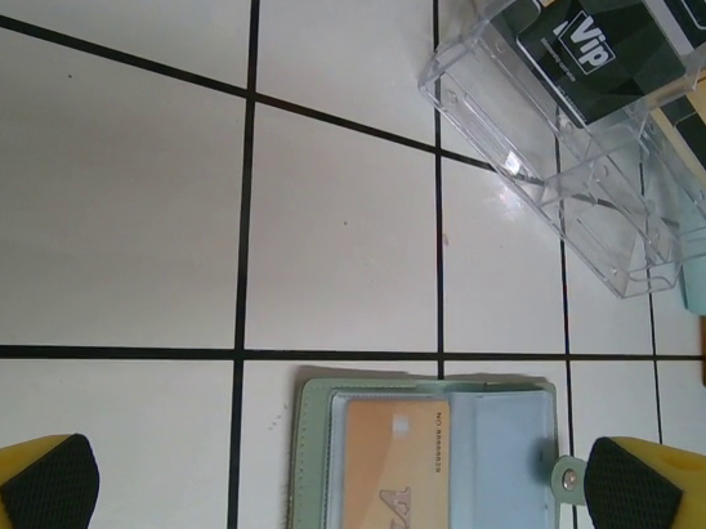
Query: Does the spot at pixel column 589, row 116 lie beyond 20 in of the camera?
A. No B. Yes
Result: A. No
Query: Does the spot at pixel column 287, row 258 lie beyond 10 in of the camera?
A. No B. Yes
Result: A. No
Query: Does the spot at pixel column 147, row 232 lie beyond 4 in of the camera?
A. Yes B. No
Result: A. Yes
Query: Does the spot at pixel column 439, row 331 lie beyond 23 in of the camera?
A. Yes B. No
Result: B. No
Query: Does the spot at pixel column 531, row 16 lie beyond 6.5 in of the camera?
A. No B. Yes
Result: B. Yes
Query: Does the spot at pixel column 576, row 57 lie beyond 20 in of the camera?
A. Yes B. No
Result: B. No
